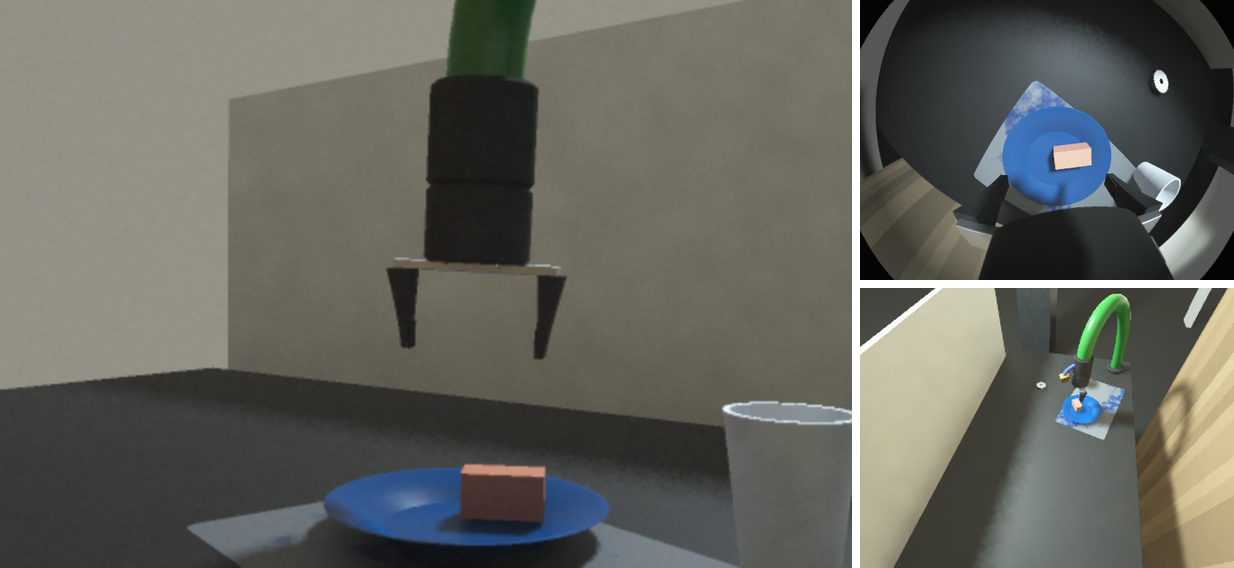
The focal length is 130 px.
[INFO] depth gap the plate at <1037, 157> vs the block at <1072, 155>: 3.6 cm
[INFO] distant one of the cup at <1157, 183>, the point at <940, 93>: the point at <940, 93>
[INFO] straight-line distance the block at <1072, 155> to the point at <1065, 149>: 1.4 cm
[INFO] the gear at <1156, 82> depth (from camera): 15.5 cm
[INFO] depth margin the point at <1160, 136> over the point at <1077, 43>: 3.3 cm
